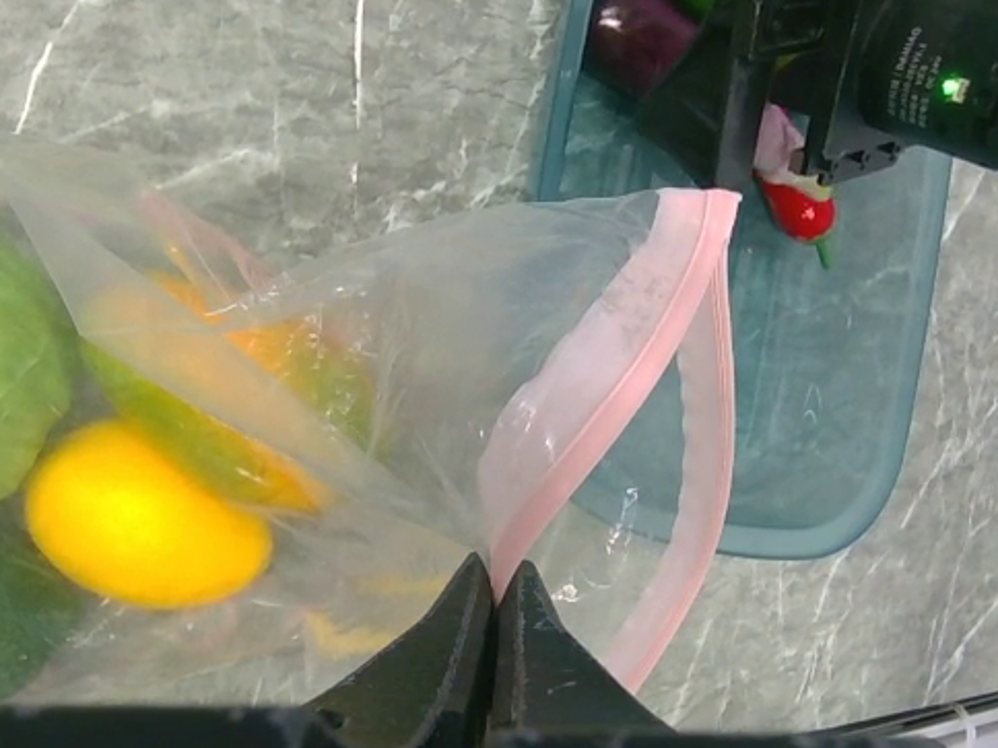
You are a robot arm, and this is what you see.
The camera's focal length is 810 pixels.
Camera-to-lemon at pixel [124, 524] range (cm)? 27.3 centimeters.
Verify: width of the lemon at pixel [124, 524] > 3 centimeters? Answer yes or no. Yes.
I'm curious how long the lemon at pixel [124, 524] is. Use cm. 7.8 centimeters.
